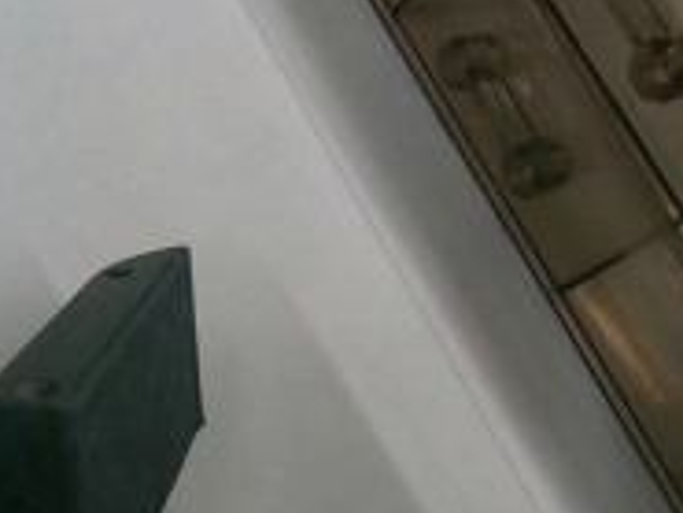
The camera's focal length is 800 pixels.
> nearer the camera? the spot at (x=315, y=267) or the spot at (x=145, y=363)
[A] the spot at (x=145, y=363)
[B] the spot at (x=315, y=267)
A
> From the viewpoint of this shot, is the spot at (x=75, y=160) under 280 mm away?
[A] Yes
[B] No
A
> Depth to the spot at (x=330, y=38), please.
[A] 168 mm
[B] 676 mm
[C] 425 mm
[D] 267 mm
A
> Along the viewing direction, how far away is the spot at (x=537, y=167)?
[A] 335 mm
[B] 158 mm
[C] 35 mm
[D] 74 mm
B
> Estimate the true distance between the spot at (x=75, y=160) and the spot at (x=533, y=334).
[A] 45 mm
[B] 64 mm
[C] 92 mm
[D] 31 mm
C
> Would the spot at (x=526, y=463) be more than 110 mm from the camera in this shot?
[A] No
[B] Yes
B
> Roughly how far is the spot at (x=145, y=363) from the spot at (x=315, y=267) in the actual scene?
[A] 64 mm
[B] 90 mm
A
